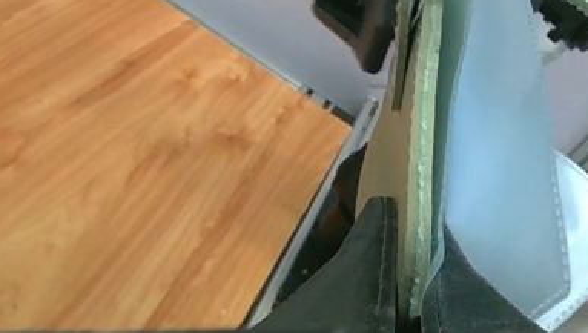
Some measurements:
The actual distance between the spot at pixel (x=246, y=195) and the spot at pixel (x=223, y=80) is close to 184 mm.
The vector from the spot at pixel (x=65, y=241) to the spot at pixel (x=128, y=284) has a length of 64 mm.
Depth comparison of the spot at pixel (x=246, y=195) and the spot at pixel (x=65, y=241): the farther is the spot at pixel (x=246, y=195).
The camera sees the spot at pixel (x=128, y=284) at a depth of 603 mm.
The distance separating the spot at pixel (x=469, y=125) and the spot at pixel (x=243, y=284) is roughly 541 mm.
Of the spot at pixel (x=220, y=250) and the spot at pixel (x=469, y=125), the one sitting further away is the spot at pixel (x=220, y=250).
